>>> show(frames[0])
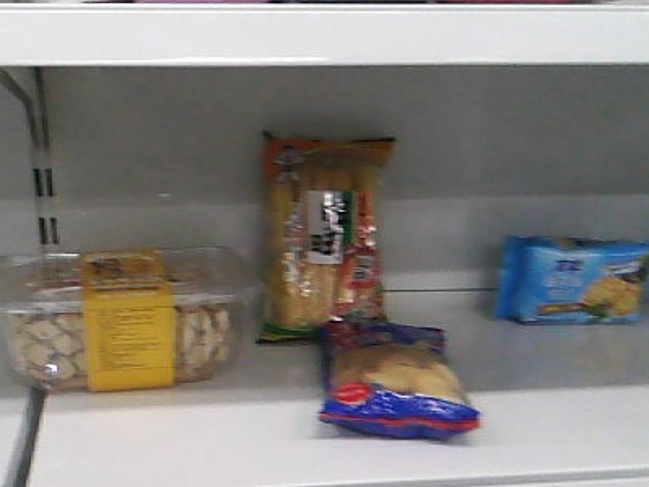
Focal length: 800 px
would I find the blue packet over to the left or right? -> right
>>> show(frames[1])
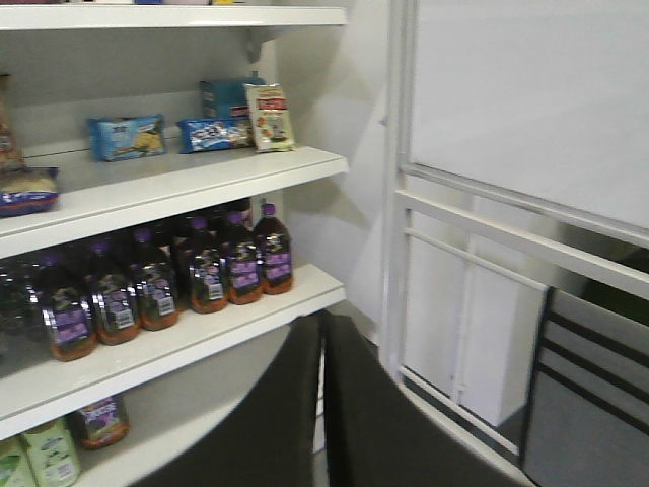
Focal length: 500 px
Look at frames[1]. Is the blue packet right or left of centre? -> left
